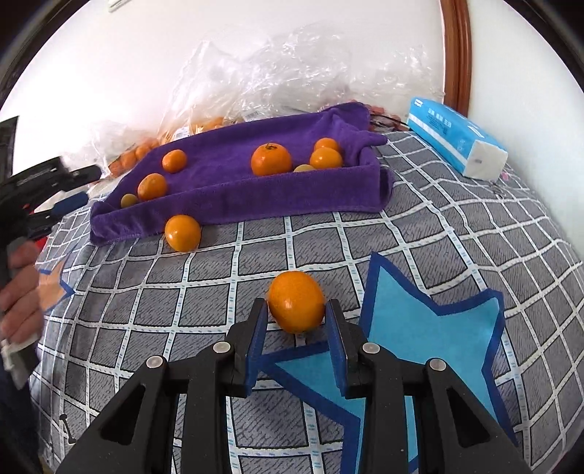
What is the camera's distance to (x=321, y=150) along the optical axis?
216mm

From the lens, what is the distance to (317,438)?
80mm

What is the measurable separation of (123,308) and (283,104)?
37.7 cm

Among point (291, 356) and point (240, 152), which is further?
point (240, 152)

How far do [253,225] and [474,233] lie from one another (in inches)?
7.85

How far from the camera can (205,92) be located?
350 millimetres

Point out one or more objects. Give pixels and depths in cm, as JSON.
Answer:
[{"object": "blue tissue pack", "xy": [456, 139], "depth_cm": 20.1}, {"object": "purple towel", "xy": [234, 190], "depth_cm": 18.1}, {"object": "orange fruit", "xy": [296, 301], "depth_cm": 10.3}]

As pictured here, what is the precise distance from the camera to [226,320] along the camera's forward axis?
134 mm

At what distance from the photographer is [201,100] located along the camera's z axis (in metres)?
0.357

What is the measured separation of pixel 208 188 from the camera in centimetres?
18.1

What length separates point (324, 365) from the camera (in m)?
0.106

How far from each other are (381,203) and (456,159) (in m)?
0.146

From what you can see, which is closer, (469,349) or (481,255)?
(469,349)

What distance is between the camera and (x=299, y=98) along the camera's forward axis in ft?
1.067

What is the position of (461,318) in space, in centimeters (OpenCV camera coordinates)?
(10.5, 4.4, 11.0)

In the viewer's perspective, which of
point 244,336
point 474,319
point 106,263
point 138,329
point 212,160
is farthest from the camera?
point 212,160

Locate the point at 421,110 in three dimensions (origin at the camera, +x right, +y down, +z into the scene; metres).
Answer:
(0.188, -0.209, 0.253)

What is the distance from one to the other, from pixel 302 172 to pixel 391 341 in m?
0.141
